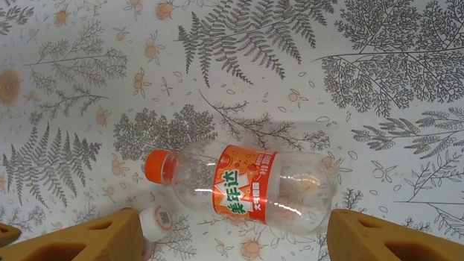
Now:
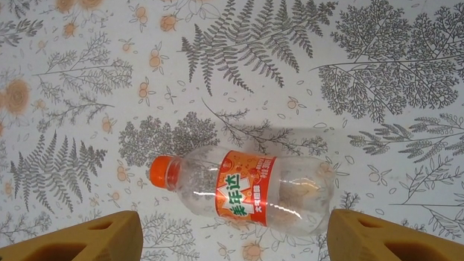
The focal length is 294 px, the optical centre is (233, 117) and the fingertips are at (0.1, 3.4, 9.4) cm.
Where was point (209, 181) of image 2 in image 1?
[207, 176]
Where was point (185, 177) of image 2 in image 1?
[182, 172]
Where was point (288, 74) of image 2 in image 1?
[290, 66]
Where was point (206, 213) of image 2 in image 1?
[203, 209]
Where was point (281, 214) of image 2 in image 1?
[281, 211]
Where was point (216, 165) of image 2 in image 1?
[214, 160]
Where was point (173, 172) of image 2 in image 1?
[169, 167]
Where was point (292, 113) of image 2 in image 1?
[293, 106]
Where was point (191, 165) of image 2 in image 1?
[188, 159]
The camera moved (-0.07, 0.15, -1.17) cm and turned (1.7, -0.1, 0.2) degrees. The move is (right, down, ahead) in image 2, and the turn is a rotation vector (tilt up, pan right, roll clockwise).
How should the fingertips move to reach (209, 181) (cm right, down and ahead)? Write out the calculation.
In image 1: (207, 176)
Lens distortion: small
Corrected for the turn = (207, 176) rotated by (-1.7, 0.1, -0.2) degrees = (208, 185)
Disparity in y = 185 − 181 = 4 px, too small to triangulate
Depth by eye ≈ 23.6 cm
Right of the camera = (x − centre x) × depth ÷ focal length = (209 − 233) × 23.6 ÷ 294 = -1.9 cm
Down from the camera = (y − centre y) × depth ÷ focal length = (181 − 117) × 23.6 ÷ 294 = 5.1 cm
Offset = (right, down, depth) − fingertips = (-1.9, 5.1, 23.6) − (0.1, 3.4, 9.4) = (-2.0, 1.7, 14.2) cm
If I closed now, would that point be between the fingertips? no
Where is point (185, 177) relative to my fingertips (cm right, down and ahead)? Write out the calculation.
In image 1: (182, 172)
Lens distortion: small
Corrected for the turn = (182, 172) rotated by (-1.7, 0.1, -0.2) degrees = (182, 181)
Disparity in y = 181 − 177 = 4 px, too small to triangulate
Depth by eye ≈ 25.2 cm
Right of the camera = (x − centre x) × depth ÷ focal length = (185 − 233) × 25.2 ÷ 294 = -4.1 cm
Down from the camera = (y − centre y) × depth ÷ focal length = (177 − 117) × 25.2 ÷ 294 = 5.1 cm
Offset = (right, down, depth) − fingertips = (-4.1, 5.1, 25.2) − (0.1, 3.4, 9.4) = (-4.2, 1.7, 15.8) cm
If I closed now, would that point be between the fingertips? no
